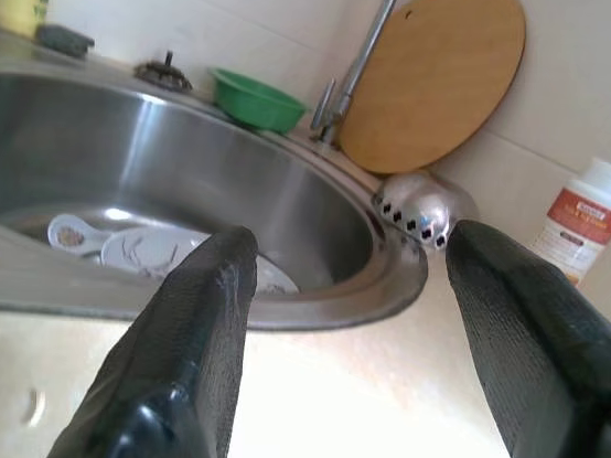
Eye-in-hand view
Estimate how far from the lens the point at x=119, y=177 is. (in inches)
Estimated at 21in.

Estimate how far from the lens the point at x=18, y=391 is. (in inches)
Estimated at 5in.

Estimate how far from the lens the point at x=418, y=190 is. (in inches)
Estimated at 18in.

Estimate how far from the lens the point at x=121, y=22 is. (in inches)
Estimated at 22in.

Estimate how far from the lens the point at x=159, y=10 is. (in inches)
Estimated at 22in.

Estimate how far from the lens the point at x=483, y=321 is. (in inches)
Estimated at 3in.

